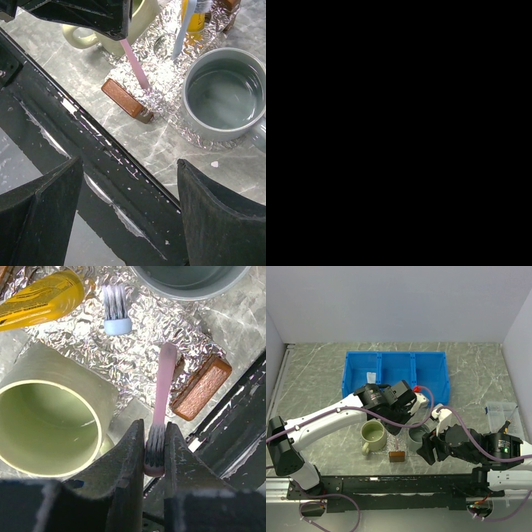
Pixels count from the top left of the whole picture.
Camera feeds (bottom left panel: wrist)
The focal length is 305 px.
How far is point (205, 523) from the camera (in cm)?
3.2
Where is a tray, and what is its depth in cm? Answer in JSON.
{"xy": [155, 321], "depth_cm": 22.9}
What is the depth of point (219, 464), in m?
0.38
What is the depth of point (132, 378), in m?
0.25
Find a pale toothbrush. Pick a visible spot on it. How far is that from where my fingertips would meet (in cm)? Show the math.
Where the fingertips would meet: at (158, 429), depth ≈ 14.9 cm
Pale toothbrush: at (116, 310), depth ≈ 10.4 cm
Forward = object depth - fingertip depth = 10.4 - 14.9 = -4.5 cm
Right of the fingertips ≈ -1.3 cm
Down from the fingertips ≈ -4.6 cm
Distance = √(forward² + right² + down²) = √((-4.5)² + (-1.3)² + (-4.6)²) = 6.6 cm
